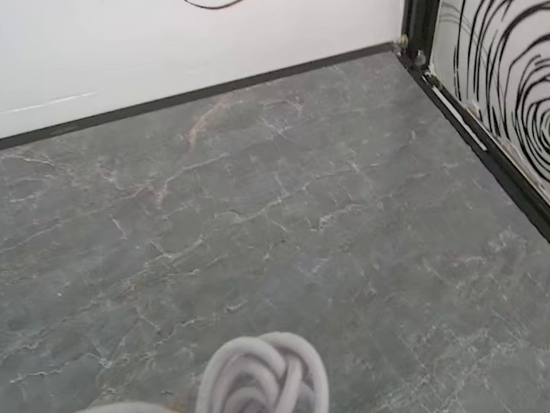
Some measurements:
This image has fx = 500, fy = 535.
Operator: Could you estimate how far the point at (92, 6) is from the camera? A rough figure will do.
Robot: About 459 millimetres
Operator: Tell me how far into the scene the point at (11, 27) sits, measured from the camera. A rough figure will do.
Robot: About 455 millimetres
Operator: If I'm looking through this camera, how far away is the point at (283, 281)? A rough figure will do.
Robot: About 362 millimetres
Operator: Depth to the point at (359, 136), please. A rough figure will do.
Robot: About 447 millimetres
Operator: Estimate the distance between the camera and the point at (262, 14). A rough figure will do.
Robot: About 502 millimetres
